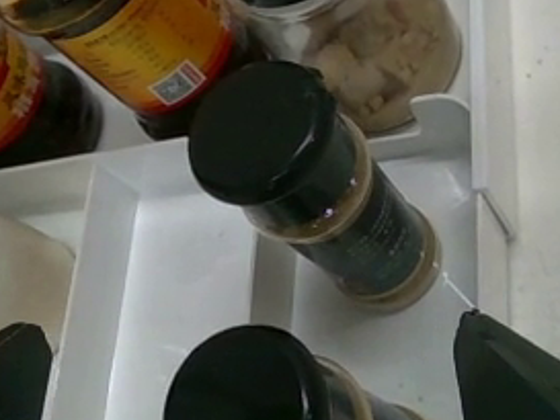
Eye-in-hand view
[request] Find the distance between the spot at pixel column 520, row 121 and the camera. Answer in a sentence.
[reply] It's roughly 0.296 m from the lens.
[request] Out of the spot at pixel column 505, row 68 and the spot at pixel column 33, row 353, which is closer in? Tell me briefly.
[reply] The spot at pixel column 33, row 353, I think.
[request] The spot at pixel column 271, row 408 or the spot at pixel column 130, row 35: which one is farther away from the camera? Tell me briefly.
[reply] The spot at pixel column 130, row 35, by depth.
